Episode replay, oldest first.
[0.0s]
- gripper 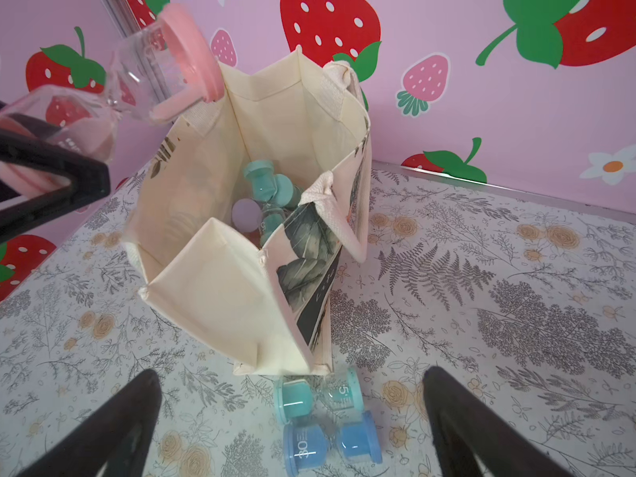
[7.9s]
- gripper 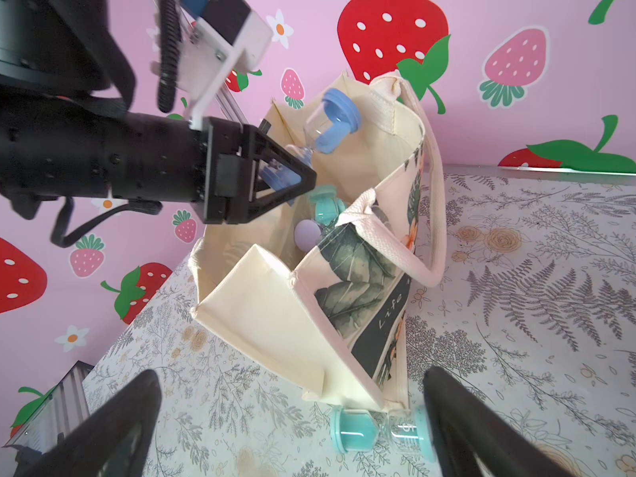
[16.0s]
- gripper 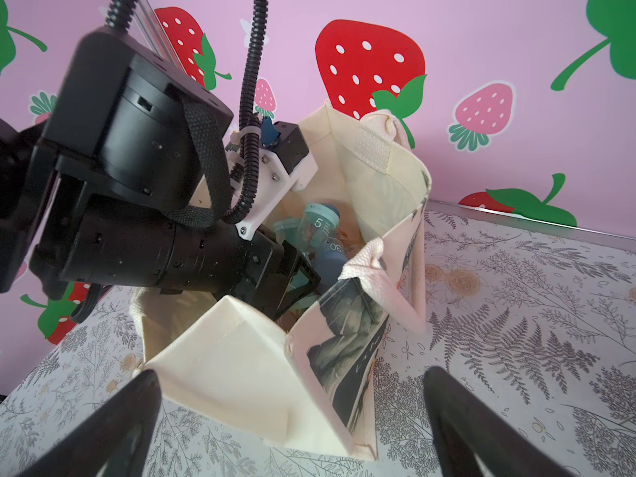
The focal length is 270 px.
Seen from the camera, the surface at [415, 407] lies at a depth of 324 mm.
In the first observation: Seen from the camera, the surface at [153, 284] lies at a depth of 162 mm.
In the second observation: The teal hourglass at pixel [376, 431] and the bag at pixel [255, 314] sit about 194 mm from each other.
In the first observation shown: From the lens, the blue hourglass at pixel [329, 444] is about 315 mm away.
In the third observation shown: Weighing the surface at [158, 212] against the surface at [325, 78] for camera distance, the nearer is the surface at [158, 212].
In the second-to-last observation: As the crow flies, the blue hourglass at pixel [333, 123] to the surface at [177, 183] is 158 mm.
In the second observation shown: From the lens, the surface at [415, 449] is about 298 mm away.
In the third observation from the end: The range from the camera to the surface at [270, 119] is 330 mm.
